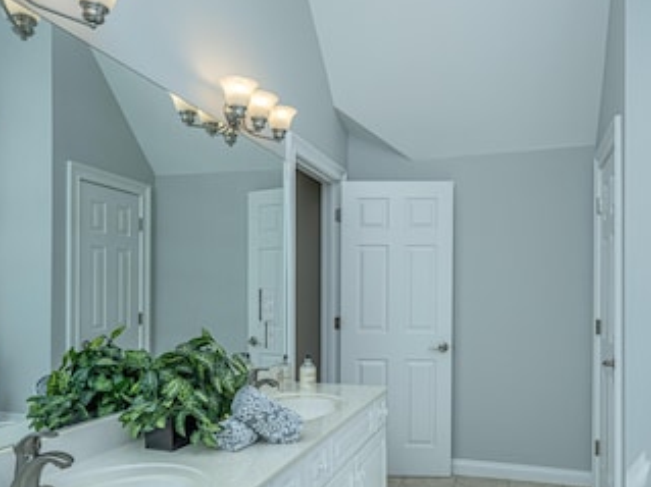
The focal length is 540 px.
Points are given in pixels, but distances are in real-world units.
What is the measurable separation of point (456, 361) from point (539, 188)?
127cm

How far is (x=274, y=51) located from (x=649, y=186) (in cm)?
190

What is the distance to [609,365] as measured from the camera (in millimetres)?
2643

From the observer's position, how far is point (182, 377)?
1619mm

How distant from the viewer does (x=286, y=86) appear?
2.98 m

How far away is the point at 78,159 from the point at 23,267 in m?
0.35

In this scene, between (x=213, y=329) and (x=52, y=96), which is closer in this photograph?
(x=52, y=96)

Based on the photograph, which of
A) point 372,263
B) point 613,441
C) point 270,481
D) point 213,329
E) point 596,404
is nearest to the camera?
point 270,481

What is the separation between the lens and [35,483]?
45.1 inches

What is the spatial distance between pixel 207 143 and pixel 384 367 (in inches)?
78.3

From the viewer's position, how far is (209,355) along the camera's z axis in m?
1.76

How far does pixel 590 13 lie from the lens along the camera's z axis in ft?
9.71

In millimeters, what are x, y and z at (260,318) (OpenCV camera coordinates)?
(-290, 358, 2457)

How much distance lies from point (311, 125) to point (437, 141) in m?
0.93

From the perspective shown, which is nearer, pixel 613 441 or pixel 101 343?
pixel 101 343

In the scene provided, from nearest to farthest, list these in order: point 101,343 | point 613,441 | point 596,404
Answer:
point 101,343 → point 613,441 → point 596,404

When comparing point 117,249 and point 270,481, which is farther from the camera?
point 117,249

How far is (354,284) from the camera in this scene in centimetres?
359

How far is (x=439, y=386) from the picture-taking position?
11.3ft

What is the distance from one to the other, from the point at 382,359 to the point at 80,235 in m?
2.39

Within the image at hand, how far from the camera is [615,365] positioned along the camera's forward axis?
244 centimetres

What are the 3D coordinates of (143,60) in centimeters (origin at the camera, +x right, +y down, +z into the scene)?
(-59, -59, 194)

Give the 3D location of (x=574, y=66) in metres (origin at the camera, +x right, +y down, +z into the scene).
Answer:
(1.44, -1.00, 3.13)
